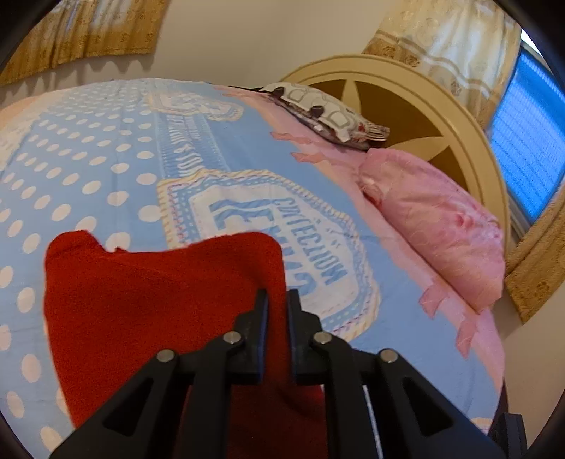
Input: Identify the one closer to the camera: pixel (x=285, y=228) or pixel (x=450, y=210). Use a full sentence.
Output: Weighing pixel (x=285, y=228) against pixel (x=450, y=210) for camera distance, the nearer is pixel (x=285, y=228).
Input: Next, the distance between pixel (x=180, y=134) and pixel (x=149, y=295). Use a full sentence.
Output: The segment joining pixel (x=180, y=134) and pixel (x=149, y=295) has a length of 31.5 cm.
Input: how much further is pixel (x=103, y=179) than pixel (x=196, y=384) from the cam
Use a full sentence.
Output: The front-to-back separation from pixel (x=196, y=384) back to pixel (x=103, y=179) is 14.9 cm.
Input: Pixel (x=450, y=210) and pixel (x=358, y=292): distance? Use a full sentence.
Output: Taking depth into account, pixel (x=450, y=210) and pixel (x=358, y=292) are 33.1 cm apart.
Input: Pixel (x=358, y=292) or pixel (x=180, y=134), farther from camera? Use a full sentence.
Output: Between pixel (x=180, y=134) and pixel (x=358, y=292), the one that lies farther from the camera is pixel (x=180, y=134).
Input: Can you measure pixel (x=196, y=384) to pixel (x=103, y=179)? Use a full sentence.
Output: distance from pixel (x=196, y=384) to pixel (x=103, y=179) is roughly 27.0 cm
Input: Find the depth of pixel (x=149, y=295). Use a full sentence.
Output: Measured from the camera, pixel (x=149, y=295) is 12.6 cm away.
